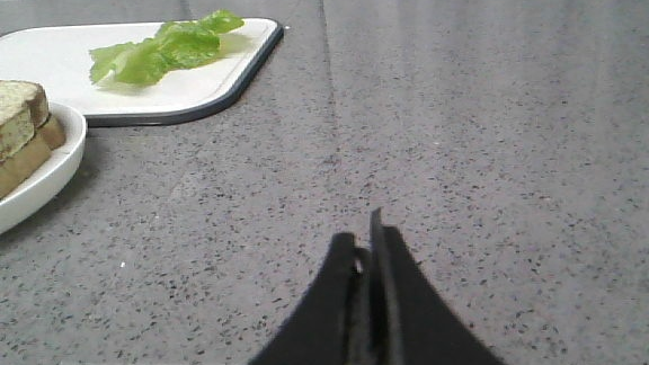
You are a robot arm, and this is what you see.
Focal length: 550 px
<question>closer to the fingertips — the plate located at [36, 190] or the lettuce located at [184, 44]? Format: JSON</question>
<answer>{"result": "plate"}</answer>
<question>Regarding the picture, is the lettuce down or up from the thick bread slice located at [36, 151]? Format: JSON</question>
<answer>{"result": "up"}</answer>
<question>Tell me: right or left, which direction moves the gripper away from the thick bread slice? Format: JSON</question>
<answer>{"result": "right"}</answer>
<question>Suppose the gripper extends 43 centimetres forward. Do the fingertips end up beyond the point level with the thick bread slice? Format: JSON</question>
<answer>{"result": true}</answer>
